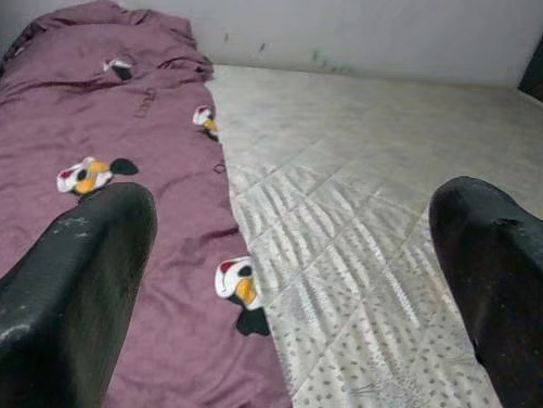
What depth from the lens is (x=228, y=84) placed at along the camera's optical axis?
47.59 inches

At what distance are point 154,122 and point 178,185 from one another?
0.228 m

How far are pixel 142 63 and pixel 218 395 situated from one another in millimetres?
868

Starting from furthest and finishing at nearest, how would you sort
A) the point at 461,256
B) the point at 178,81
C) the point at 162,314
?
the point at 178,81
the point at 162,314
the point at 461,256

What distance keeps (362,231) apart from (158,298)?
14.46 inches

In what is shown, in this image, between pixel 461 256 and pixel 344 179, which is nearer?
pixel 461 256

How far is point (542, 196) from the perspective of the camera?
38.18 inches

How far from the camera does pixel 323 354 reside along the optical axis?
53.9cm

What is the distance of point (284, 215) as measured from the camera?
75.3 cm

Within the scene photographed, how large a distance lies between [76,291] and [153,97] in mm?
982

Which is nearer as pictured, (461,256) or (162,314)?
(461,256)

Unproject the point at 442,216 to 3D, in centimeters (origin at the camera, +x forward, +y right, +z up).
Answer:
(9.7, 3.7, -0.3)

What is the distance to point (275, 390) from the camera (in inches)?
18.51

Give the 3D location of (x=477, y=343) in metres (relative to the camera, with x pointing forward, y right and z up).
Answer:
(0.085, 0.039, -0.026)

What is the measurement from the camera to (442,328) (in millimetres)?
603

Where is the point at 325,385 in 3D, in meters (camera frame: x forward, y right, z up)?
(0.506, 0.060, -0.204)

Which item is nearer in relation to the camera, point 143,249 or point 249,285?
point 143,249

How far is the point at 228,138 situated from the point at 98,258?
0.890m

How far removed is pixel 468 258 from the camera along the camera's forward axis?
8.6 cm

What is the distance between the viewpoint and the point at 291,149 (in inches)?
37.71

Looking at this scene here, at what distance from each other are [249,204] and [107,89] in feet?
1.511

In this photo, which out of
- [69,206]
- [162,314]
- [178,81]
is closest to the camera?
[162,314]

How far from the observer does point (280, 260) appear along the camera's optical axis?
66.0 cm
